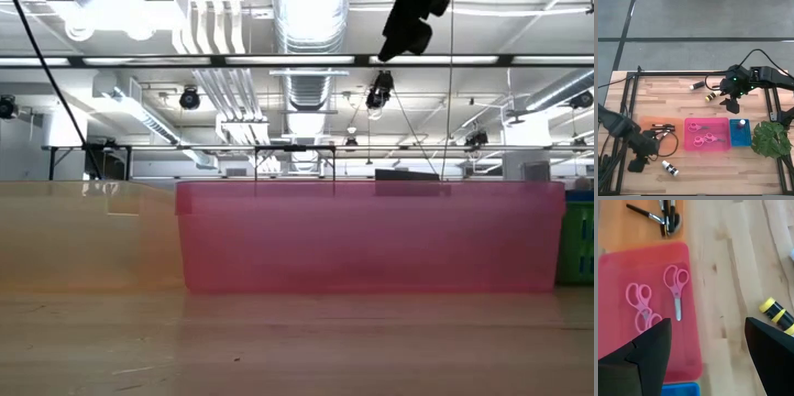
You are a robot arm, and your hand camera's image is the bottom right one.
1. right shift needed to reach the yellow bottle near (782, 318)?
Yes
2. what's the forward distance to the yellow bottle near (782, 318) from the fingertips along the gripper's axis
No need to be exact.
20 centimetres
